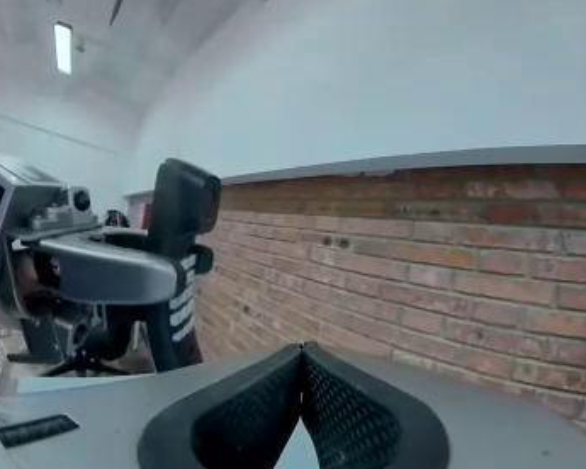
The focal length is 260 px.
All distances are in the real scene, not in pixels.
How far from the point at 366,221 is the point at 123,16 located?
3.190 meters

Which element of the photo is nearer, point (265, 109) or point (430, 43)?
point (430, 43)

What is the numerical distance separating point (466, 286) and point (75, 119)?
5.168 meters

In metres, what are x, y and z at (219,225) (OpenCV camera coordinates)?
(-0.407, -0.050, 1.407)

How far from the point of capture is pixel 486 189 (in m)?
0.520

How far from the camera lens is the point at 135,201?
10.889 ft

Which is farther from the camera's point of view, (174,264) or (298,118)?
(298,118)

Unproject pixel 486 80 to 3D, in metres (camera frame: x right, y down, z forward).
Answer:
(0.420, -0.332, 0.419)

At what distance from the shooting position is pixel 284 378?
0.295ft

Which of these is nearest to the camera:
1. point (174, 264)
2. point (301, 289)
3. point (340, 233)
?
point (174, 264)

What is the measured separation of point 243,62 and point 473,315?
5.258ft

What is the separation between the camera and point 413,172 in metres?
0.667

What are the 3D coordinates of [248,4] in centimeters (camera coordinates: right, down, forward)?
(-35.8, -174.9, 153.7)

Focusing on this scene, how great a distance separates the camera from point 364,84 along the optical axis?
662mm

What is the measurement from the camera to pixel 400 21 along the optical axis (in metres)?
0.592

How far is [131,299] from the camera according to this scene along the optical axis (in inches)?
5.00

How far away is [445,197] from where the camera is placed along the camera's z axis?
1.946ft

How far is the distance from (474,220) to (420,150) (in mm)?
217

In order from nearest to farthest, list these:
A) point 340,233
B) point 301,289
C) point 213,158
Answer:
point 340,233 → point 301,289 → point 213,158

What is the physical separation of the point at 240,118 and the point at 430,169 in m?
0.928

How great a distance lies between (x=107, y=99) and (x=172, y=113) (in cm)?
249.1

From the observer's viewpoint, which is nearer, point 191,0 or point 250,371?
point 250,371

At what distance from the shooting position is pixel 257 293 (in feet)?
3.545
